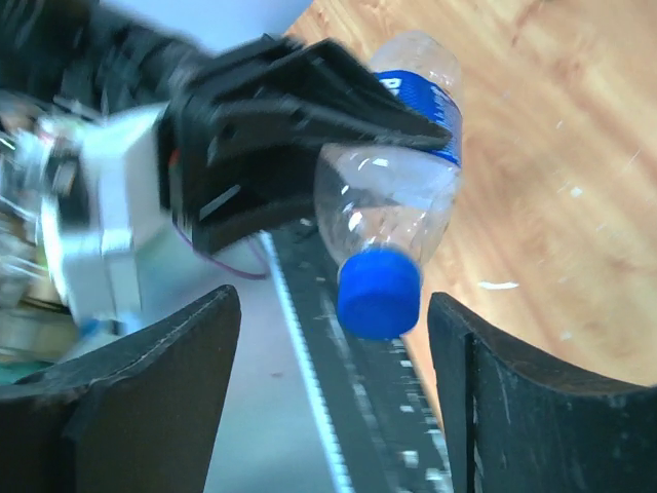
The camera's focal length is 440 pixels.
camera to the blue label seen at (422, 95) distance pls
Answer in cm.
I'd say 24.5 cm.
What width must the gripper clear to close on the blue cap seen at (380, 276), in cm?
Somewhere near 2.8 cm.
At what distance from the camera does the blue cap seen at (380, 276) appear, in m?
Maybe 0.150 m.
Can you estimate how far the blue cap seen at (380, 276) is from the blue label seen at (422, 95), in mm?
Close to 137 mm.
